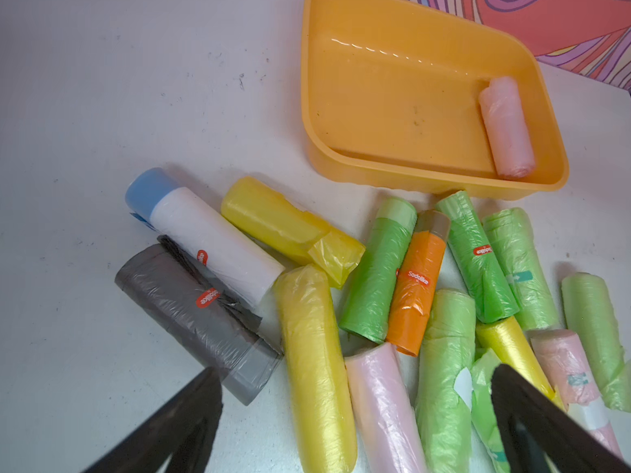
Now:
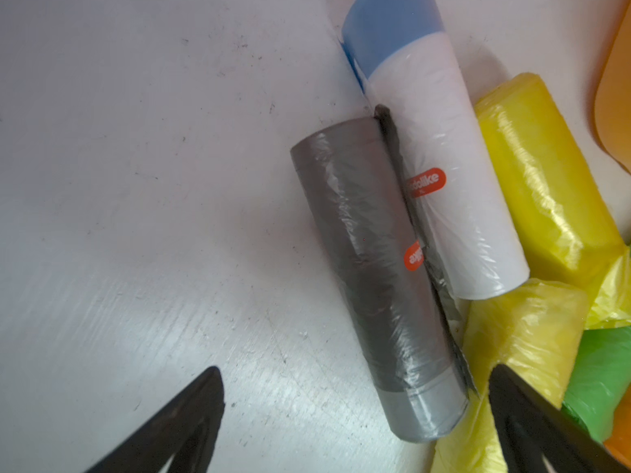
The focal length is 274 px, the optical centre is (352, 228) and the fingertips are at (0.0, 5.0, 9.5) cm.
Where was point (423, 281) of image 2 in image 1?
[217, 309]
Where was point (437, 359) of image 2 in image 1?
[242, 346]
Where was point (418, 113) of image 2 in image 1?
[180, 229]
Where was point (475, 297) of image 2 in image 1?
[257, 301]
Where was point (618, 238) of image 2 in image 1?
[323, 228]
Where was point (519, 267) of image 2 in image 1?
[272, 272]
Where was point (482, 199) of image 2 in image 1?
[232, 251]
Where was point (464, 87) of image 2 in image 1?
[199, 205]
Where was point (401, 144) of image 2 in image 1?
[179, 247]
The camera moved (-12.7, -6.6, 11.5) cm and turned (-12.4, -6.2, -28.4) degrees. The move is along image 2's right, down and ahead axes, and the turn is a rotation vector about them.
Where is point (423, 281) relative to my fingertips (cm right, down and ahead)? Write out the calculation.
Match in image 1: (217, 309)
Lens distortion: small
With the camera's turn undone = (217, 309) rotated by (12.4, 6.2, 28.4) degrees = (246, 186)
Parallax in x = 246 - 423 = -177 px
Pixels from centre = 246 - 352 = -106 px
Depth = (focal length * move right - pixels from centre * move ahead) / parallax = (274 * (-12.7) - (-106) * 11.5) / (-177) = (-3479.8 - (-1219)) / (-177) = -2260.8 / (-177) = 12.8 cm
Right of the camera ≈ 3.3 cm
Down from the camera ≈ 2.3 cm
Offset = (right, down, depth) - fingertips = (3.3, 2.3, 12.8) - (0.0, 5.0, 9.5) = (3.3, -2.7, 3.3) cm
Is that point where the fingertips would close? no
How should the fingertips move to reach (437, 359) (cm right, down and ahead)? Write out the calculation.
Match in image 1: (242, 346)
Lens distortion: small
With the camera's turn undone = (242, 346) rotated by (12.4, 6.2, 28.4) degrees = (253, 227)
Parallax in x = 253 - 437 = -184 px
Pixels from centre = 253 - 352 = -99 px
Depth = (focal length * move right - pixels from centre * move ahead) / parallax = (274 * (-12.7) - (-99) * 11.5) / (-184) = (-3479.8 - (-1138.5)) / (-184) = -2341.3 / (-184) = 12.7 cm
Right of the camera ≈ 4.0 cm
Down from the camera ≈ 5.7 cm
Offset = (right, down, depth) - fingertips = (4.0, 5.7, 12.7) - (0.0, 5.0, 9.5) = (4.0, 0.7, 3.2) cm
Is that point where the fingertips would close? no
